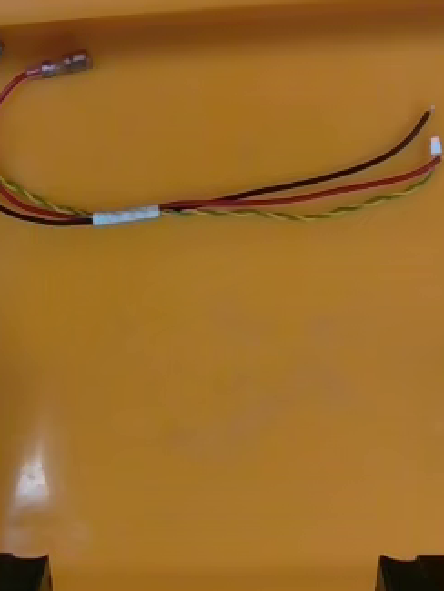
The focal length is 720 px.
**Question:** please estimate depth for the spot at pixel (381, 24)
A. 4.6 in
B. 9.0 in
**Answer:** B. 9.0 in

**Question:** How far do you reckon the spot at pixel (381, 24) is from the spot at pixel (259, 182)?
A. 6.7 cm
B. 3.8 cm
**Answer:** A. 6.7 cm

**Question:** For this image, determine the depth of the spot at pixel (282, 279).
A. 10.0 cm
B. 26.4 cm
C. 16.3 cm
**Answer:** B. 26.4 cm

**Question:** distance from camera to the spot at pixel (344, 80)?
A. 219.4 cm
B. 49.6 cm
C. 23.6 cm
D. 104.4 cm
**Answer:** C. 23.6 cm

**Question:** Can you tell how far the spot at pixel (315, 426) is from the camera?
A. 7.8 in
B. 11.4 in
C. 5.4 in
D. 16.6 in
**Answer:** B. 11.4 in

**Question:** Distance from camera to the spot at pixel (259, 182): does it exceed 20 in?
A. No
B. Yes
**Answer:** A. No

